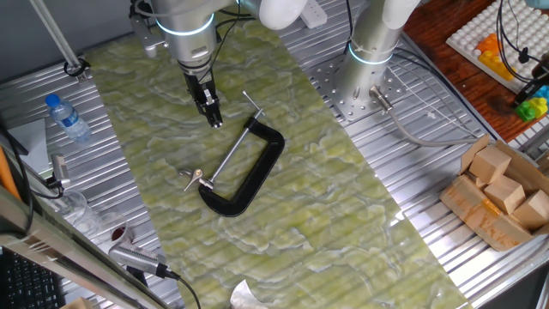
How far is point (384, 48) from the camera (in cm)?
103.6
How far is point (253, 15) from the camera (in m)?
0.651
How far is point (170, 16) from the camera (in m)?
0.644
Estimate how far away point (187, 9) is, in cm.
63.5
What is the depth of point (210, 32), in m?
0.719
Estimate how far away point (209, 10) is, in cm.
67.8
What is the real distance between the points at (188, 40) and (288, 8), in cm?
18.7
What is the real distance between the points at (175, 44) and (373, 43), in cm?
54.3
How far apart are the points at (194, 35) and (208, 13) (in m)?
0.047
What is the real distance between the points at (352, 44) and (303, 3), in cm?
46.5
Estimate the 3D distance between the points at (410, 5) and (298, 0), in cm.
41.5
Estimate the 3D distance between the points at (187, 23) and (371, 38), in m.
0.533
